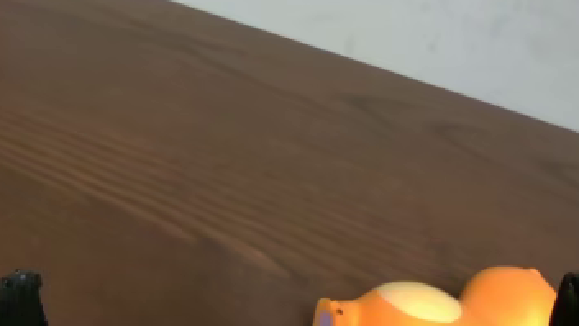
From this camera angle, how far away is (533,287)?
274 mm

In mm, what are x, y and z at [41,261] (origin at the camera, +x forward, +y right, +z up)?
(298, -136, -54)

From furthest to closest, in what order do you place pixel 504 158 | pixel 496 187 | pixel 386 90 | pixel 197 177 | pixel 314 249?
pixel 386 90
pixel 504 158
pixel 496 187
pixel 197 177
pixel 314 249

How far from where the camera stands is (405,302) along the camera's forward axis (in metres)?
0.24

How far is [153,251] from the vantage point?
1.055 feet

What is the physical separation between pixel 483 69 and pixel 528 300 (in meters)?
0.37

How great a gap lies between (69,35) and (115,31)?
4.7 centimetres

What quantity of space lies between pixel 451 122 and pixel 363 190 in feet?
0.59

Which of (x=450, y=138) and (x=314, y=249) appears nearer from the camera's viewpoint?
(x=314, y=249)

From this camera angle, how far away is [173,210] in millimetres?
353

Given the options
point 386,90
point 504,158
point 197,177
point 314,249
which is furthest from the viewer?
point 386,90

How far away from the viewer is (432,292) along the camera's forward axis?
0.844 feet

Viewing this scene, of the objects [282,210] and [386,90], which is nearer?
[282,210]

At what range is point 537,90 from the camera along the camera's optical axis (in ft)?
1.89

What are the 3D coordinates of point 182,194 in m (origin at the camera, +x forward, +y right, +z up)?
(0.369, -0.073, -0.021)

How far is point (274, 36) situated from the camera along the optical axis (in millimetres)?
616

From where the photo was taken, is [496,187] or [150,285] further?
[496,187]

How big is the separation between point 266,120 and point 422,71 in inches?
8.93

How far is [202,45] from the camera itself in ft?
1.84

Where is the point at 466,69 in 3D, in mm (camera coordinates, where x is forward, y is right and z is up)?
(585, 197, 105)

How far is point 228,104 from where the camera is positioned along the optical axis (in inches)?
18.77

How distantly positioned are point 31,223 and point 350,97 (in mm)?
321

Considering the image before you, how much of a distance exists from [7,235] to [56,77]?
187mm
